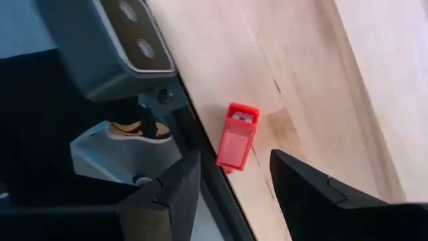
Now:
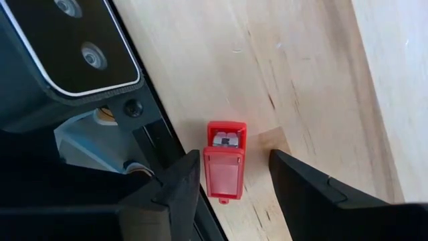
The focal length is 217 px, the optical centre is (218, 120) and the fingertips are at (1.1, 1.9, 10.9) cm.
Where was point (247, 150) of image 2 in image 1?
[258, 128]
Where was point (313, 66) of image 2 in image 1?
[310, 59]
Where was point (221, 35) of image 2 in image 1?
[236, 36]
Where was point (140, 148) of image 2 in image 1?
[171, 132]
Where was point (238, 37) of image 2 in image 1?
[249, 37]
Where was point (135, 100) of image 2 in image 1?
[166, 89]
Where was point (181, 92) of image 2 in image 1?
[204, 83]
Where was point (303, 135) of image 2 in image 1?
[305, 116]
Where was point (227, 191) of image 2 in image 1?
[233, 162]
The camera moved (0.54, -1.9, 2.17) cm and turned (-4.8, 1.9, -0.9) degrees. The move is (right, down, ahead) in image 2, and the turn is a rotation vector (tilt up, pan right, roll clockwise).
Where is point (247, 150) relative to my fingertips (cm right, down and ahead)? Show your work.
Match in image 1: (258, 128)
Lens distortion: small
With the camera's turn undone = (258, 128) rotated by (4.8, -1.9, 0.9) degrees = (251, 110)
Parallax in y = 110 - 150 = -40 px
Pixels from centre = 110 - 120 = -10 px
Depth = (focal length × move down - pixels from centre × move ahead) / parallax = (217 × (-1.9) - (-10) × 2.17) / (-40) = (-412.3 - (-21.7)) / (-40) = -390.6 / (-40) = 9.8 cm
Right of the camera = (x - centre x) × depth / focal length = (247 - 218) × 9.8 / 217 = 1.3 cm
Down from the camera = (y - centre y) × depth / focal length = (150 - 120) × 9.8 / 217 = 1.4 cm
From the fingertips = (right, down, depth) - fingertips = (1.3, 1.4, 9.8) - (1.1, 1.9, 10.9) = (0.2, -0.5, -1.1) cm
Would the fingertips close on that exact spot? yes
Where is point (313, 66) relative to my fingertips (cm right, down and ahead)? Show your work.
Match in image 1: (310, 59)
Lens distortion: small
With the camera's turn undone = (310, 59) rotated by (4.8, -1.9, 0.9) degrees = (305, 41)
Parallax in y = 41 - 66 = -25 px
Pixels from centre = 41 - 120 = -79 px
Depth = (focal length × move down - pixels from centre × move ahead) / parallax = (217 × (-1.9) - (-79) × 2.17) / (-25) = (-412.3 - (-171.43)) / (-25) = -240.87 / (-25) = 9.6 cm
Right of the camera = (x - centre x) × depth / focal length = (313 - 218) × 9.6 / 217 = 4.2 cm
Down from the camera = (y - centre y) × depth / focal length = (66 - 120) × 9.6 / 217 = -2.4 cm
From the fingertips = (right, down, depth) - fingertips = (4.2, -2.4, 9.6) - (1.1, 1.9, 10.9) = (3.1, -4.3, -1.3) cm
Would the fingertips close on that exact spot? no
